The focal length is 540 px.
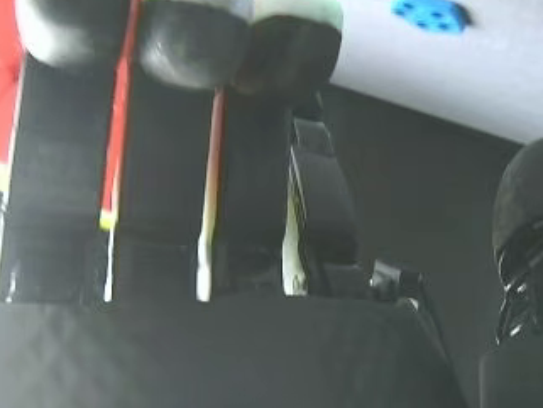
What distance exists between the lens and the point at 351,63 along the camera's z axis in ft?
1.982

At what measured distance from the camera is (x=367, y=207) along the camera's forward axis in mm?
749

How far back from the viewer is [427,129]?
2.412ft

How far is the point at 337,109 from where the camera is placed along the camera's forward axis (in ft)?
2.516

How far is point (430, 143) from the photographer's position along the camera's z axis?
73.4 cm
